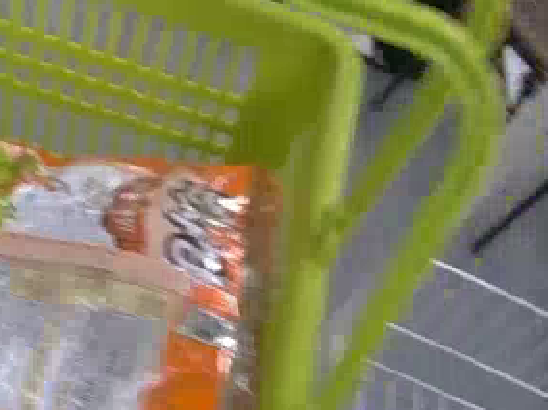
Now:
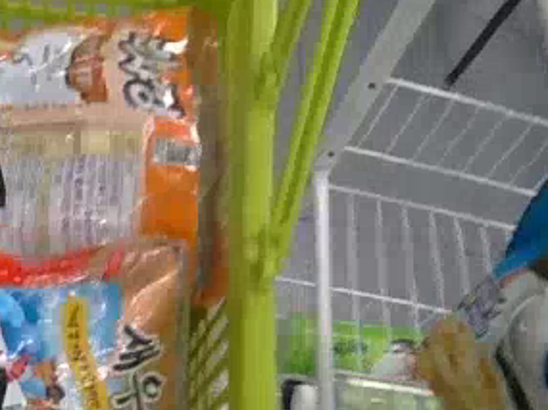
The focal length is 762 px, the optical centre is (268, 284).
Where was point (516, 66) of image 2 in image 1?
[540, 249]
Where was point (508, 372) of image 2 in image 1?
out of view
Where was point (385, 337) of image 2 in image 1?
out of view
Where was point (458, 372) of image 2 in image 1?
out of view
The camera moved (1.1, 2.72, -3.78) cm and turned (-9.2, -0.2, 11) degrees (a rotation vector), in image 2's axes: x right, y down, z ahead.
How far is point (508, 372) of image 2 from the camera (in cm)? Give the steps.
In image 1: out of view, so can't triangulate
Depth ≈ 46.8 cm
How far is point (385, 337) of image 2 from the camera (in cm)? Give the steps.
In image 1: out of view, so can't triangulate
Depth ≈ 83.1 cm
